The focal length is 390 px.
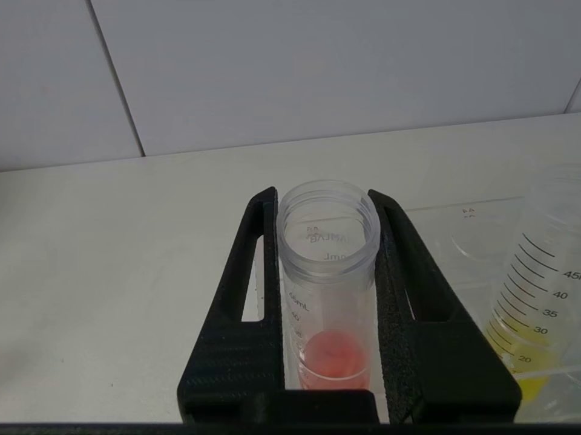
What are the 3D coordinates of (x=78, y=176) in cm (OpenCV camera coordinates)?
(-18.4, -3.6, 33.5)

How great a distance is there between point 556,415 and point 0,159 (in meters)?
0.437

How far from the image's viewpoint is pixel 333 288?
10.9 centimetres

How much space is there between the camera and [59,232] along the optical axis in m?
0.287

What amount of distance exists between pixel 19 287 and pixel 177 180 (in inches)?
5.29

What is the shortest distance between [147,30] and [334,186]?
235mm

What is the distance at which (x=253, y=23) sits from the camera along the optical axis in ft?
0.932

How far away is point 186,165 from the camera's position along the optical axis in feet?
1.109

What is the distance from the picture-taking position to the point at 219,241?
274mm

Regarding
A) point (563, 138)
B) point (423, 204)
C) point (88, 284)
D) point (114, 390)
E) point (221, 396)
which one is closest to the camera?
point (221, 396)

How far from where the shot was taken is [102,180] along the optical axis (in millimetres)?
330

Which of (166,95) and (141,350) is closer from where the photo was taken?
(141,350)

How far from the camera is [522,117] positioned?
0.367 m

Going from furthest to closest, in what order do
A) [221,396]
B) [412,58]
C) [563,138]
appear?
[563,138]
[412,58]
[221,396]

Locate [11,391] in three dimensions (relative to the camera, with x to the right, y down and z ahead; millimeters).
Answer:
(-149, 93, 206)

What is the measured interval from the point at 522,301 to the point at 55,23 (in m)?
0.325

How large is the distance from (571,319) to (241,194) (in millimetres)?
230

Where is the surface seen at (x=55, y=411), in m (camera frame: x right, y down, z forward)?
(-0.120, 0.099, 0.198)

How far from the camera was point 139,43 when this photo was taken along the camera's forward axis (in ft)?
0.936

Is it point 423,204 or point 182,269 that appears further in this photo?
point 423,204

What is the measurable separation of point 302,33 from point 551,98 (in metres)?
0.241

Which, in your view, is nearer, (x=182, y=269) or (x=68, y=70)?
(x=182, y=269)

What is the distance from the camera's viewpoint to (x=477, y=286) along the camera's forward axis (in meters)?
0.235
